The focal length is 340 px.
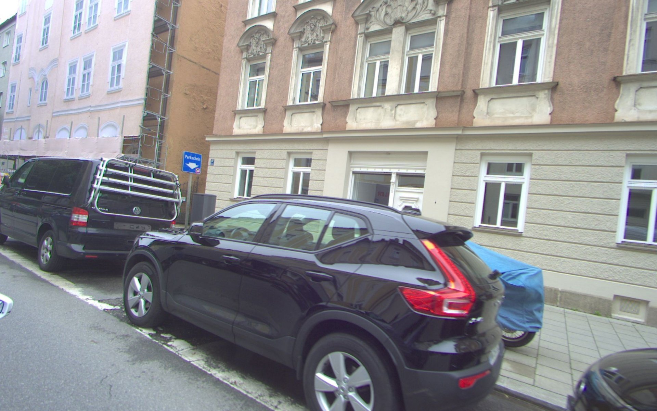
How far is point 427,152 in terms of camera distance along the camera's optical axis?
30.1 ft

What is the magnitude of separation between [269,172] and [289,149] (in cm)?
115

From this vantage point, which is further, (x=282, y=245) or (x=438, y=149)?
(x=438, y=149)

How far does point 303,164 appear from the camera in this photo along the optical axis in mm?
13417

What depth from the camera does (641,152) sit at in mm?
6711

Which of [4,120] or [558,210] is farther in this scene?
[4,120]

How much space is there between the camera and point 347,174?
34.1ft

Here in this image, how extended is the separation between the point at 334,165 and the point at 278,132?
2791 mm

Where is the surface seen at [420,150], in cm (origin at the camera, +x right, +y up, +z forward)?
(245, 168, 911)

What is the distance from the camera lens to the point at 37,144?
62.2 feet

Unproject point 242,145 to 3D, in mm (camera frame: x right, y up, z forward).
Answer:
(-3359, 2550, 12969)

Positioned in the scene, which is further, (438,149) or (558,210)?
(438,149)

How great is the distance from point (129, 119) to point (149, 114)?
1.03 metres

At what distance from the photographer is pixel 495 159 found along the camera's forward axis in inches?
328

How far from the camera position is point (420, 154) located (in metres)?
9.32

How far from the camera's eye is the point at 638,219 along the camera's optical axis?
1081cm

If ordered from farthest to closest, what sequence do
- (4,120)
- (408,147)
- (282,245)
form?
(4,120), (408,147), (282,245)

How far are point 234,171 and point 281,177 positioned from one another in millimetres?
2494

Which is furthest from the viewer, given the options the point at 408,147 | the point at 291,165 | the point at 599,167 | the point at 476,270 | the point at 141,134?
the point at 141,134

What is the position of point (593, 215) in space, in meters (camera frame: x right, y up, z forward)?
(5.51, -0.02, 7.05)

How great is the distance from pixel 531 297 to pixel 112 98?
18.7m

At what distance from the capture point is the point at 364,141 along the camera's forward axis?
1005 centimetres

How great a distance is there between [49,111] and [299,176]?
58.7ft
